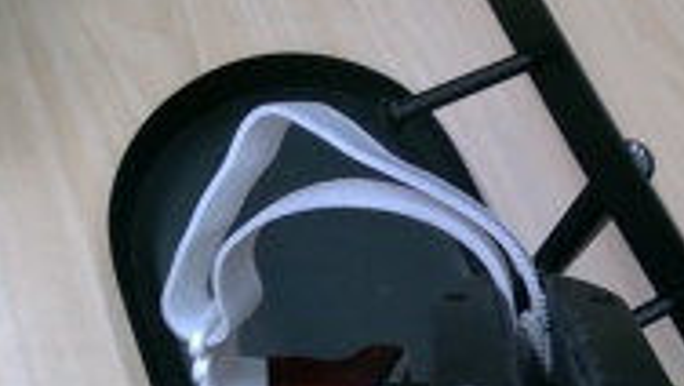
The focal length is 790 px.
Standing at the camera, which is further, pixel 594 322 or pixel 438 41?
pixel 438 41

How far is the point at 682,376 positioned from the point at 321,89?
0.218 m

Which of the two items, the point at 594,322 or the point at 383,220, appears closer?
the point at 594,322

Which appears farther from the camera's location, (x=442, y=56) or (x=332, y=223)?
(x=442, y=56)

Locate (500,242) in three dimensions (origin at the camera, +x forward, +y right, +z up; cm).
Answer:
(11.5, 2.4, -0.7)

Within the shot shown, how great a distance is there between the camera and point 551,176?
0.385m

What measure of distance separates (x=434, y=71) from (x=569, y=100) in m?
0.225

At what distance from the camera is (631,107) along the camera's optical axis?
1.323 feet

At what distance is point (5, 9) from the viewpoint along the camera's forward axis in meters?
0.414

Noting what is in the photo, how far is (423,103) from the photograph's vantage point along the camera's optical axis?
0.184m

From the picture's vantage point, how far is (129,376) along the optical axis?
342 millimetres

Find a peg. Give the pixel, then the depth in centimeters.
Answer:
[467, 81], 18.6 centimeters

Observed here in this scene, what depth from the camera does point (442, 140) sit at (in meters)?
0.362

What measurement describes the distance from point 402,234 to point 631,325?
0.281 m

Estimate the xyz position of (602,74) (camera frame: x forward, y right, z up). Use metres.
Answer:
(0.410, 0.137, 0.062)

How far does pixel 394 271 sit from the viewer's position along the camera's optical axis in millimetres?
359

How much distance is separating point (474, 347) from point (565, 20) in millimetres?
371

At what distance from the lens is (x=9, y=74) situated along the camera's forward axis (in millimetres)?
399
